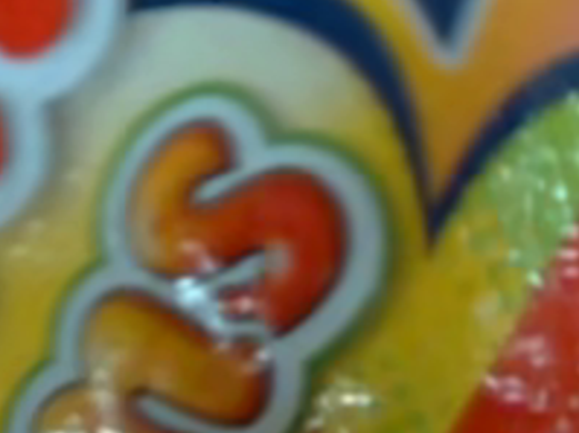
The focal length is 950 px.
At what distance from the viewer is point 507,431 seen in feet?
0.224

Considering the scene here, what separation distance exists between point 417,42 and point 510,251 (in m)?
0.016

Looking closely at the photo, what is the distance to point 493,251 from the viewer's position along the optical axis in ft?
0.221

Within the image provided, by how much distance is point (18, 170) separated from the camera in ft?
0.212

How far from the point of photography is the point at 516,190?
0.222 feet

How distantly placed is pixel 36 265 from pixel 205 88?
0.017 metres

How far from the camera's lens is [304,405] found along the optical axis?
66 mm

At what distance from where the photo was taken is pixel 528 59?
0.219ft

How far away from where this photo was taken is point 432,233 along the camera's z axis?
67 millimetres

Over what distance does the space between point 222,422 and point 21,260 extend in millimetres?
18

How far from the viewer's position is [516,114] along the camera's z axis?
0.067 metres

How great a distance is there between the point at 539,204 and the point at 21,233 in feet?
0.119

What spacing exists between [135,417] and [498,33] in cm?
3.7

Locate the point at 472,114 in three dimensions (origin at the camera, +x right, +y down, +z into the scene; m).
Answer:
(0.013, -0.007, 0.066)

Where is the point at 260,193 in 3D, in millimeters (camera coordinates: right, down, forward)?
(-2, -1, 65)

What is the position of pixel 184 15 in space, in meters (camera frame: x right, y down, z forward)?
(-0.007, -0.013, 0.064)

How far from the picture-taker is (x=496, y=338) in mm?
68
